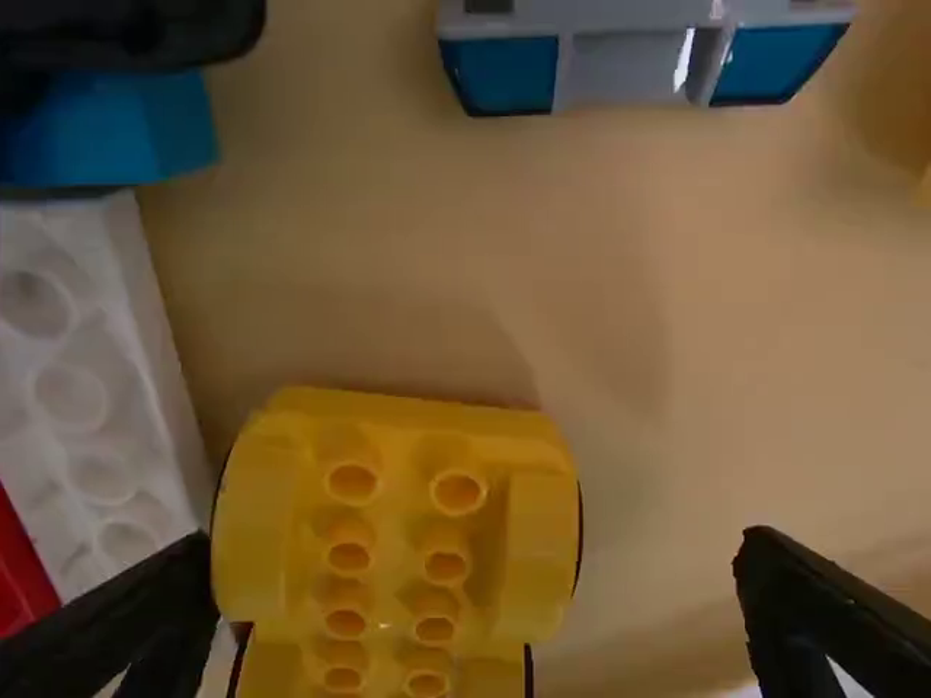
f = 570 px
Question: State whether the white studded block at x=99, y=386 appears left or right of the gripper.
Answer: left

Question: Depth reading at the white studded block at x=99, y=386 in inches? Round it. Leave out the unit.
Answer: 4

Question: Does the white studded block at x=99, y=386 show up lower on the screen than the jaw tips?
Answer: no

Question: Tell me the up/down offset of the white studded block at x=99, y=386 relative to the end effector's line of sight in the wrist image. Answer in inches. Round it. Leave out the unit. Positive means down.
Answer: -1

